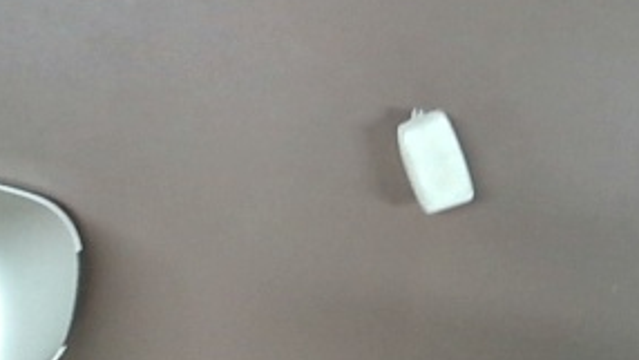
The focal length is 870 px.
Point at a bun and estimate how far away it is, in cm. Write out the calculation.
Location: (434, 164)
Endpoints: (416, 108), (449, 208)
Apparent span = √((449 − 416)² + (208 − 108)²) = 105 px
Real span ≈ 6.9 cm
Depth = focal length × real span ÷ apparent span = 870 × 6.9 ÷ 105 = 57.2 cm
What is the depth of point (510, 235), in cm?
60.3
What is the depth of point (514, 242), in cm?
60.3
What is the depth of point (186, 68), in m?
0.611
